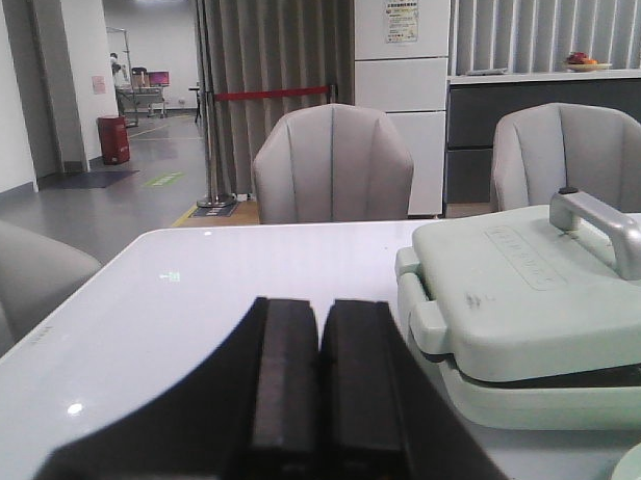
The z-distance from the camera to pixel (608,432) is 385 millimeters.
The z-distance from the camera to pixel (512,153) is 1310 millimeters.
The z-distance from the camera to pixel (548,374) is 345 millimeters.
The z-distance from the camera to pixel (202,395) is 75 millimeters.
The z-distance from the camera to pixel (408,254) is 532 millimeters.
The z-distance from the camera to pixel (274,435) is 73 millimeters.
